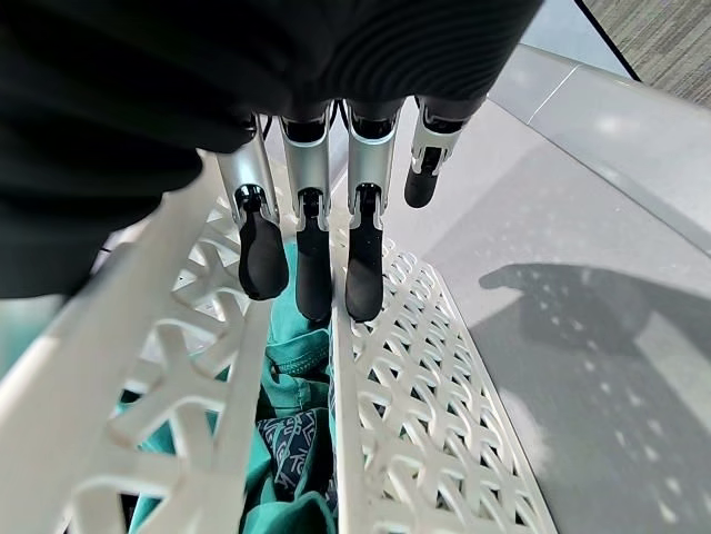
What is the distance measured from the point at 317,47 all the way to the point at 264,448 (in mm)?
243

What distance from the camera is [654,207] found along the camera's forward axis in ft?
0.474

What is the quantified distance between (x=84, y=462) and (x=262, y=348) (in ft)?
0.142

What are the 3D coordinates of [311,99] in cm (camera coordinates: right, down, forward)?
(-0.6, -4.4, 8.3)

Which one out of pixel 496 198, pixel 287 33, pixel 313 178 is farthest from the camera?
pixel 496 198

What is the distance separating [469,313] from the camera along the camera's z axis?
23.6 cm

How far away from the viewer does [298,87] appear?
3.02 inches

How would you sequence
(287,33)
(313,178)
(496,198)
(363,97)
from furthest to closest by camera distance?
(496,198), (313,178), (363,97), (287,33)

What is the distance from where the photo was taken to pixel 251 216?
9.6 centimetres

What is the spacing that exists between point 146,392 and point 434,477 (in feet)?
0.260

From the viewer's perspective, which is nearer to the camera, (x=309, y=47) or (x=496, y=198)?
(x=309, y=47)

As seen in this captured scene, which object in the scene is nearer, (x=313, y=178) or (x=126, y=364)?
(x=126, y=364)

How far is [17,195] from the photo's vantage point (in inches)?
2.29

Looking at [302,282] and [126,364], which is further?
[302,282]

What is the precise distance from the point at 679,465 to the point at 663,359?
0.114 feet

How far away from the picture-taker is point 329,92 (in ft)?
0.271

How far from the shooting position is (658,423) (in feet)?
0.392

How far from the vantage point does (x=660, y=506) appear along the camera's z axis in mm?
111

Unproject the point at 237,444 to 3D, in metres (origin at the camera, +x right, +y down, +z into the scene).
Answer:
(-0.022, 0.035, 0.076)

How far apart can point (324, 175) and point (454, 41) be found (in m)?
0.057

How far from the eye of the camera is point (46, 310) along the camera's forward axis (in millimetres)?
74

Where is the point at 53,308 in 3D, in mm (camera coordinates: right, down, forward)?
(-61, 5, 75)

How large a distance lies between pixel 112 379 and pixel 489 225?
0.244m
